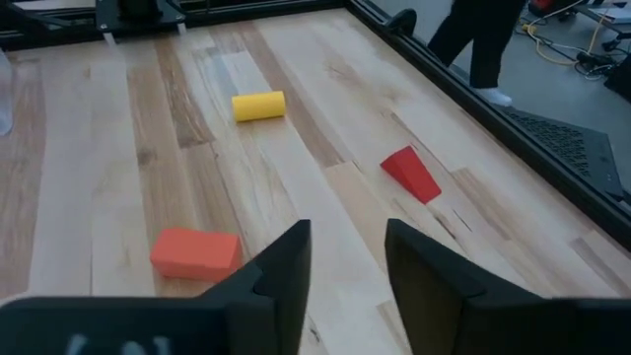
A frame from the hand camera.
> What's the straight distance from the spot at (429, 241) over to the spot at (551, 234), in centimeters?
The distance is about 29.4 cm.
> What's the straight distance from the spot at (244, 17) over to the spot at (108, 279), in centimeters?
The distance is about 48.5 cm.
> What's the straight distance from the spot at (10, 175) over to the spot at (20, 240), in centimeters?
The distance is about 8.8 cm.
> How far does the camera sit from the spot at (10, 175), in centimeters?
Estimated at 31.4 cm.
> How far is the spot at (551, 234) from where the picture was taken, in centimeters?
That's 30.5 cm.
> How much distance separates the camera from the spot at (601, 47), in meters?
About 2.468 m from the camera.
